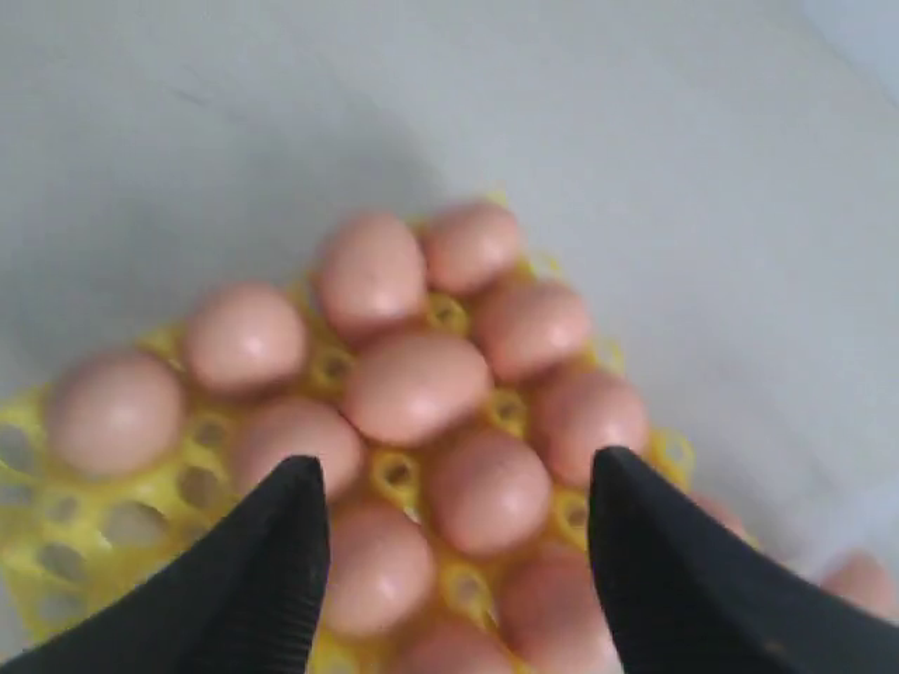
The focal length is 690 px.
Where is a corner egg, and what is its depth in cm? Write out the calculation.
Pixel: (370, 284)
Edges: (346, 224), (393, 327)
Apparent span = sqrt((393 - 346)^2 + (327 - 224)^2) = 113 px
True span: about 4.2 cm
Depth = focal length * true span / apparent span = 690 * 4.2 / 113 = 25.6 cm
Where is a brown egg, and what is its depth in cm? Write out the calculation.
Pixel: (114, 413)
Edges: (93, 359), (135, 469)
Apparent span = sqrt((135 - 93)^2 + (469 - 359)^2) = 118 px
True span: about 3.8 cm
Depth = focal length * true span / apparent span = 690 * 3.8 / 118 = 22.2 cm
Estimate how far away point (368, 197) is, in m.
0.341
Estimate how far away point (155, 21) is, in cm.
36.3
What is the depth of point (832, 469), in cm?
32.3
